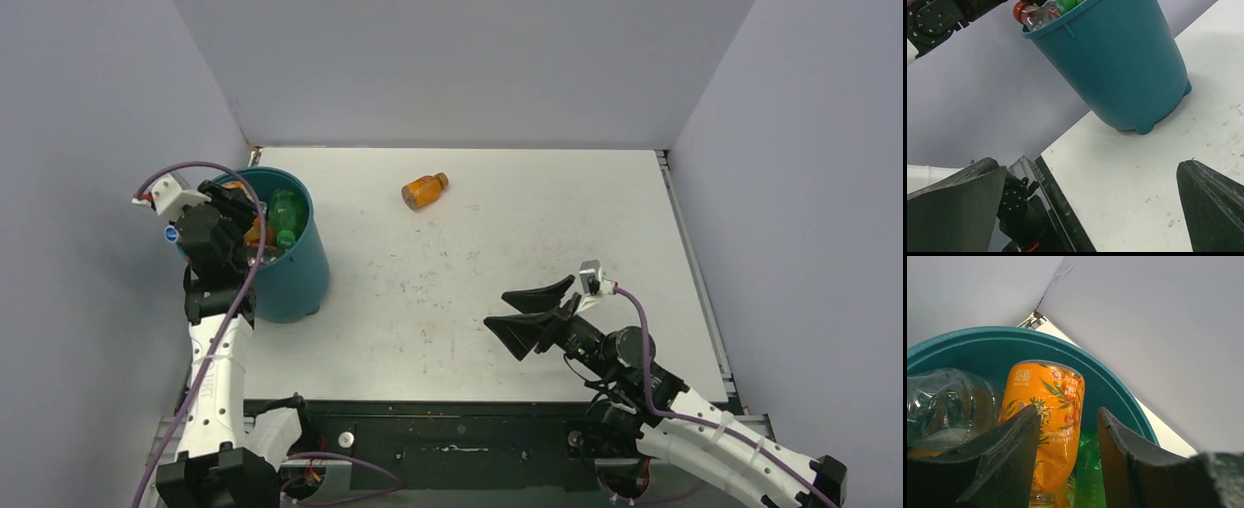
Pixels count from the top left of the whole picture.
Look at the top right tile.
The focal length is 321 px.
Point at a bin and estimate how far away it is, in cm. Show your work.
Pixel: (1125, 60)
Edge pixels: (1071, 86), (1165, 19)
Size in pixels = sqrt((1165 - 1071)**2 + (86 - 19)**2) = 115 px
True size ~ 19.6 cm
Depth = focal length * true size / size in pixels = 321 * 19.6 / 115 = 54.7 cm
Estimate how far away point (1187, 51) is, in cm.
75.2
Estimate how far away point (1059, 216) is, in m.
0.589
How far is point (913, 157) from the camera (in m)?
0.722
